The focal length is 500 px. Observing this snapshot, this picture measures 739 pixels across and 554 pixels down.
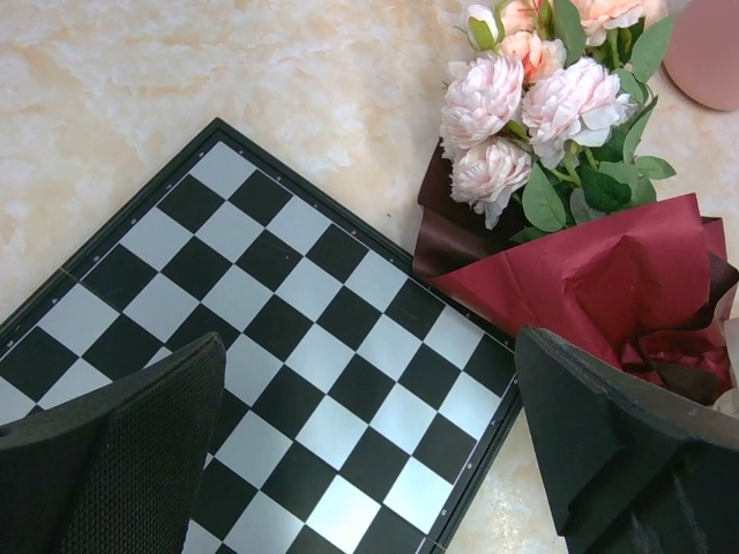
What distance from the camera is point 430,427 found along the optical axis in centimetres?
34.6

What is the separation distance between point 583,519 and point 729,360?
1.002ft

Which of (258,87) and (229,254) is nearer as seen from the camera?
(229,254)

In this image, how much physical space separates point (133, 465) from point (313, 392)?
0.252 m

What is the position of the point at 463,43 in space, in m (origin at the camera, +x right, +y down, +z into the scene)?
(0.093, -0.230, 0.487)

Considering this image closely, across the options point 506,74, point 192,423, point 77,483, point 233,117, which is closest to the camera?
point 77,483

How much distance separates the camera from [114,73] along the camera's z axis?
0.408 metres

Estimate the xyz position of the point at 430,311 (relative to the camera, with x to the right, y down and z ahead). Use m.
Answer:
(0.045, 0.025, 0.372)

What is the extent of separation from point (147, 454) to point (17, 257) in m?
0.330

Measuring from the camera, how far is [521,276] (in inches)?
12.68

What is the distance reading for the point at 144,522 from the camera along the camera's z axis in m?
0.094

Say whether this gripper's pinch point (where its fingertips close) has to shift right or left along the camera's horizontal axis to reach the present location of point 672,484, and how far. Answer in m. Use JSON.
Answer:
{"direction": "right", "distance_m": 0.043}

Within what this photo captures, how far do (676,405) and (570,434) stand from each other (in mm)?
26

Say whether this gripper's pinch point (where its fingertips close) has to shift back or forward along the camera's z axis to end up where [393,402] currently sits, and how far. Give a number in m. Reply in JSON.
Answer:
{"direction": "forward", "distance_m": 0.197}

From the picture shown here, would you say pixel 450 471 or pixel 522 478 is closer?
pixel 450 471

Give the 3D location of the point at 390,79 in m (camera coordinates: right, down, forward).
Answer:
(0.020, -0.182, 0.457)

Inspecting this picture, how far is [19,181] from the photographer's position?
0.367 meters

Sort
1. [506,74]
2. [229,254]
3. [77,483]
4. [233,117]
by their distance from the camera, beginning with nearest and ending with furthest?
[77,483], [506,74], [229,254], [233,117]

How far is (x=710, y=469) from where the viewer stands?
2.55 inches

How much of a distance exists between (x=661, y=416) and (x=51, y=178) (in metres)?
0.418

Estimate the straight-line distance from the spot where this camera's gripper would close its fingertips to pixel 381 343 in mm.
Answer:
211

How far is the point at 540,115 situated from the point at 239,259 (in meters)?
0.230

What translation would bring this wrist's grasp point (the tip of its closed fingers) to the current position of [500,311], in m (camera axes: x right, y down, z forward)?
(0.088, 0.004, 0.192)

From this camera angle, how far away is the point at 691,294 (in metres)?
0.319

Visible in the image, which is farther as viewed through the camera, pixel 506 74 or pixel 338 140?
pixel 338 140

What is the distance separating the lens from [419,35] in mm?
481

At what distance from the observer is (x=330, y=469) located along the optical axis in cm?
32.5
